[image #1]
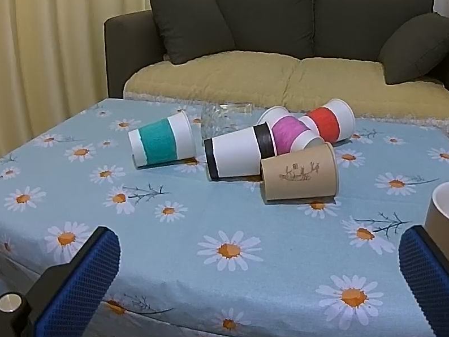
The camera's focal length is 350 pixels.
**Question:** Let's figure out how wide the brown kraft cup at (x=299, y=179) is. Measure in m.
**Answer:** 0.058 meters or so.

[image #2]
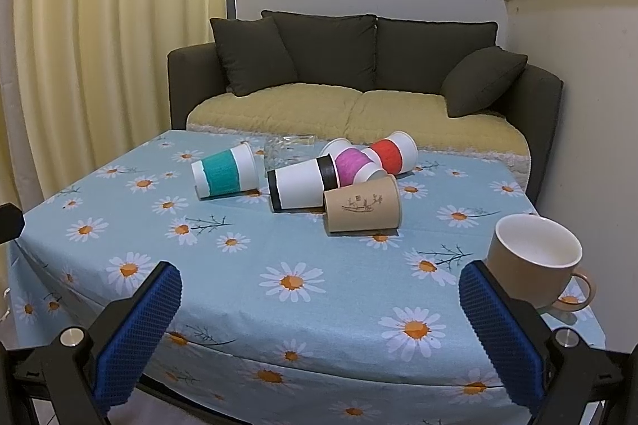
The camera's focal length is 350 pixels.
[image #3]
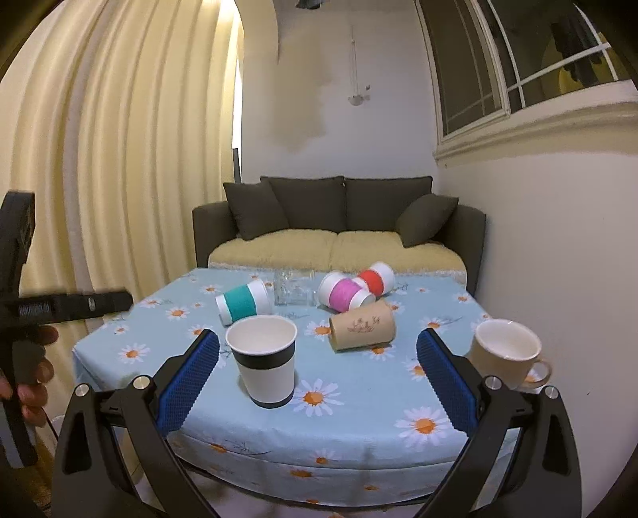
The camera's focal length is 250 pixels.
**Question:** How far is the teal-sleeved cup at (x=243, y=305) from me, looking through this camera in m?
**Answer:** The camera is 0.412 meters from the teal-sleeved cup at (x=243, y=305).

